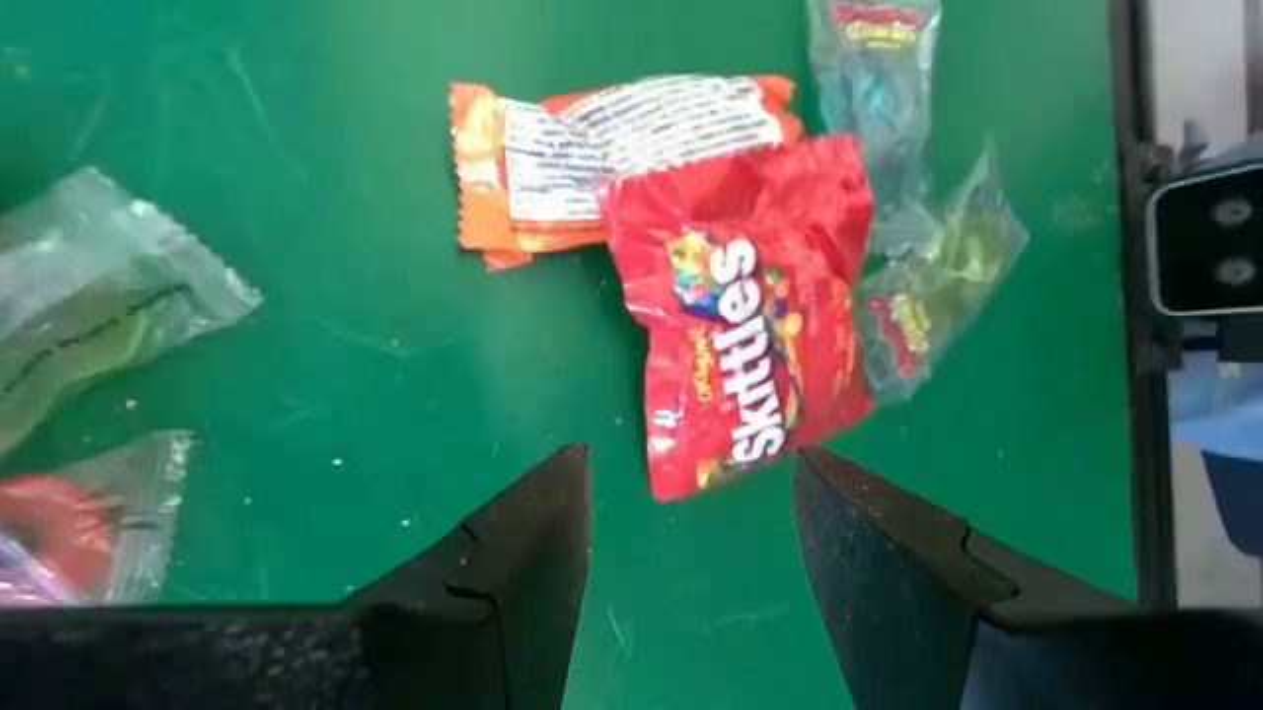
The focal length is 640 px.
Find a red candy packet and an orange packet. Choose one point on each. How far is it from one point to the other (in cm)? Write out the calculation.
Red candy packet: at (739, 227), depth ≈ 14.1 cm
Orange packet: at (541, 150), depth ≈ 13.4 cm
Offset in the image plane ≈ 4.5 cm
Depth offset = 14.1 - 13.4 = 0.7 cm
Total distance = √(offset in the image plane² + depth offset²) = √(4.5² + 0.7²) = 4.6 cm
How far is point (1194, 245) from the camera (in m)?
0.20
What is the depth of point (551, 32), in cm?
15.2
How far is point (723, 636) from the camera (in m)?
0.17
